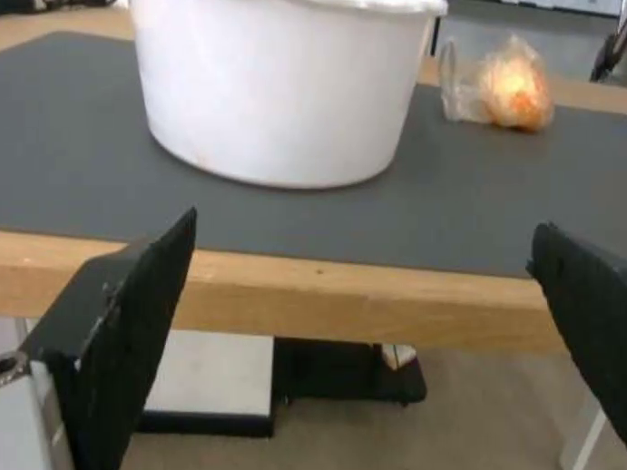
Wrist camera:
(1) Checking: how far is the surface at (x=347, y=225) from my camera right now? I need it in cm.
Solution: 27.6 centimeters
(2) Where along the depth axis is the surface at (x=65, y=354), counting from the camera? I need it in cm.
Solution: 7.9 centimeters
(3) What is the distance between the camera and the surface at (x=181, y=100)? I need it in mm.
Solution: 278 millimeters
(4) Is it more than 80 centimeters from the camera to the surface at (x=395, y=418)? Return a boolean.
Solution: true
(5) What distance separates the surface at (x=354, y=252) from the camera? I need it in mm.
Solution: 255 millimeters
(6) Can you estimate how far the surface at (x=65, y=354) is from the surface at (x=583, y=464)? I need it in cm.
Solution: 137.2 centimeters
